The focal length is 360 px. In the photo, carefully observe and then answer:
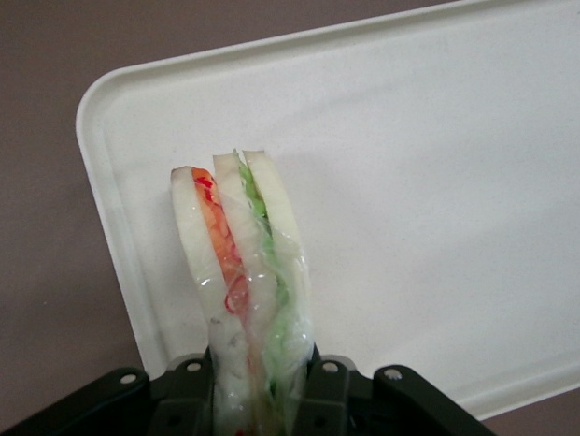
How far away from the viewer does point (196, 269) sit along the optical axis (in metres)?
0.14

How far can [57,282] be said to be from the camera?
0.702ft

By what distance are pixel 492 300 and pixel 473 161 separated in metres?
0.10

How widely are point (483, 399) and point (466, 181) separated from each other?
15.1 centimetres

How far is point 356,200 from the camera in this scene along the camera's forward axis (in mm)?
231

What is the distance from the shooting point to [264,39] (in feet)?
0.71

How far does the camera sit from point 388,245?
23.5 cm

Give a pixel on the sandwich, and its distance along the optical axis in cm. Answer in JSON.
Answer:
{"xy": [244, 274], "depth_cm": 13.9}

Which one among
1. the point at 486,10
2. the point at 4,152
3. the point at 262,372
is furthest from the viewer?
the point at 486,10

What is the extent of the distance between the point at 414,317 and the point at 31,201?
0.25 m

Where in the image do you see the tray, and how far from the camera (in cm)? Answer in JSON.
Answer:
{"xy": [441, 181], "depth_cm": 23.8}

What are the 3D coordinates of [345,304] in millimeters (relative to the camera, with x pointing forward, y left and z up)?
(232, -36, -56)

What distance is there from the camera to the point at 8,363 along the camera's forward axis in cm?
21.3

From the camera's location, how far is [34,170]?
0.692ft

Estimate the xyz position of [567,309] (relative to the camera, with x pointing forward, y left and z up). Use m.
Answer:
(0.252, -0.197, -0.065)

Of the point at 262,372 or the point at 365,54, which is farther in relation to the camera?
the point at 365,54

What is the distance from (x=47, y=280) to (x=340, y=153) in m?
0.19

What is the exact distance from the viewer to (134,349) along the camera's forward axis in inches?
8.66

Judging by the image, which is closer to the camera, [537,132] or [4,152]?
[4,152]
